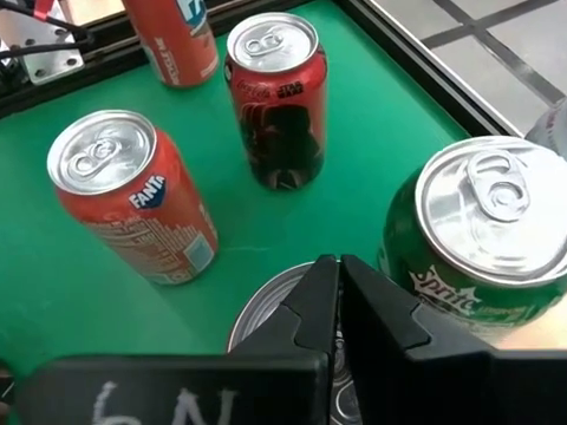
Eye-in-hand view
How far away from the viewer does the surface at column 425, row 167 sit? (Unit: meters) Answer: 0.123
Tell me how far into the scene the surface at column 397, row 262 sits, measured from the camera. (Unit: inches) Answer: 5.0
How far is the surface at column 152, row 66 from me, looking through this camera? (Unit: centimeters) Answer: 37.6
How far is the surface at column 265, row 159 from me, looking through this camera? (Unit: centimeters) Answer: 28.2
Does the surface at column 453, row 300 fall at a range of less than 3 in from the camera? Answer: no
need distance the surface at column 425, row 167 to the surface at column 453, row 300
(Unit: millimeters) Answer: 43
